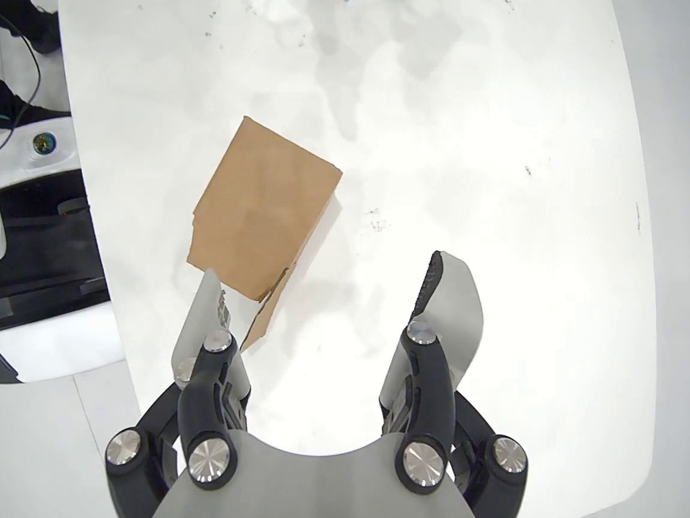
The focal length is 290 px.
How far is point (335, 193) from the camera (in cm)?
29.1
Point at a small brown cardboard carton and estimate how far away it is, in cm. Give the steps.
Position in the image: (264, 201)
Edges: (195, 209), (298, 259)
Apparent size = √((298 − 195)² + (259 − 209)²) = 114 px
Real size ≈ 8.3 cm
Distance from the camera = focal length × real size / apparent size = 290 × 8.3 / 114 = 21.1 cm
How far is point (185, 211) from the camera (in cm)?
28.8
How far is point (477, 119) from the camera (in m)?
0.288
